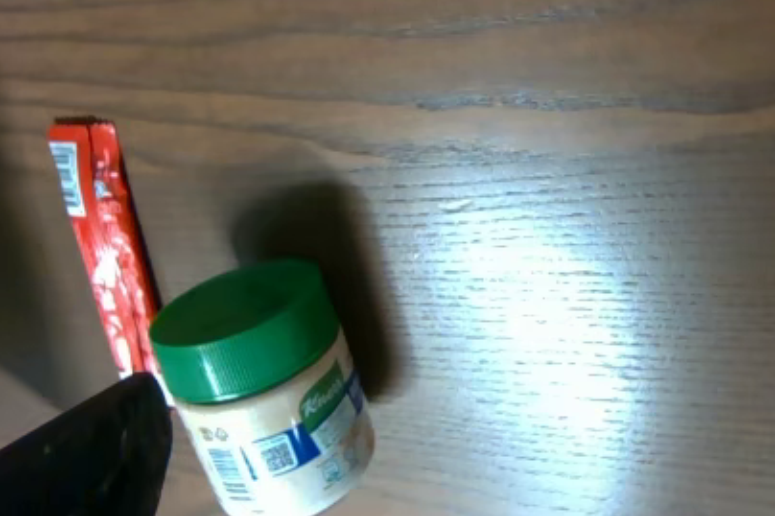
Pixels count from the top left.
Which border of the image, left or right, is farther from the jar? Right
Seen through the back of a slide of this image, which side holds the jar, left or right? Right
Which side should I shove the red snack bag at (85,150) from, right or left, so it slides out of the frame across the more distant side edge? Left
